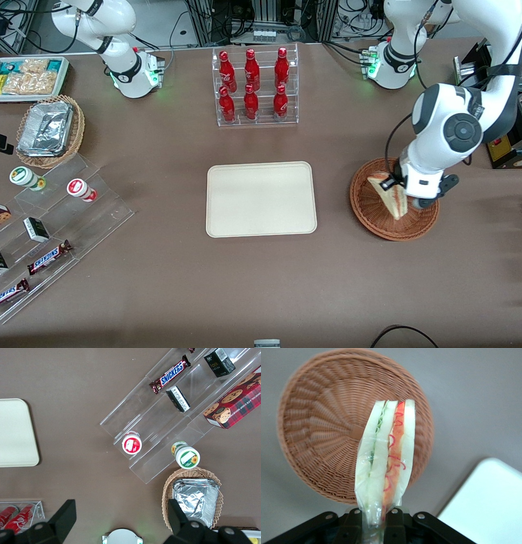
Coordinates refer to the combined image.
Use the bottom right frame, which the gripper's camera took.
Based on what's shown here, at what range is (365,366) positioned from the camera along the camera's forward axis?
277 mm

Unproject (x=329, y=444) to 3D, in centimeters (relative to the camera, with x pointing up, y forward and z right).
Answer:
(0.7, 34.3, -13.7)

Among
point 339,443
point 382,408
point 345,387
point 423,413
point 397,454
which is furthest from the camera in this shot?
point 339,443

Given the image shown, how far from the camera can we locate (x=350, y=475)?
14.15 inches

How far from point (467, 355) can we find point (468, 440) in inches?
6.57

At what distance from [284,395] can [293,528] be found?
0.887 feet

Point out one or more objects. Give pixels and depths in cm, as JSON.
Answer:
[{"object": "sandwich", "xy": [385, 466], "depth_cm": 13.3}]

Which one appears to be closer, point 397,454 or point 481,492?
point 397,454

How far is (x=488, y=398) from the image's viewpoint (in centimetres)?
31.9

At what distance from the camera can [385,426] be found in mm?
153

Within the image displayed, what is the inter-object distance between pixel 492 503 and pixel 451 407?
0.249m

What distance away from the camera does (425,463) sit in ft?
0.978

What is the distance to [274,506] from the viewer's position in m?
0.402

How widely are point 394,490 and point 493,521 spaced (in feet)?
1.266

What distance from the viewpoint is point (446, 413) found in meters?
0.329

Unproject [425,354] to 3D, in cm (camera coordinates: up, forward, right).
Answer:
(18.1, 30.4, 6.4)

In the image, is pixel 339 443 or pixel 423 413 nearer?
pixel 423 413

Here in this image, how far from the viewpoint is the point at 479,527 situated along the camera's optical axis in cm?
39.2
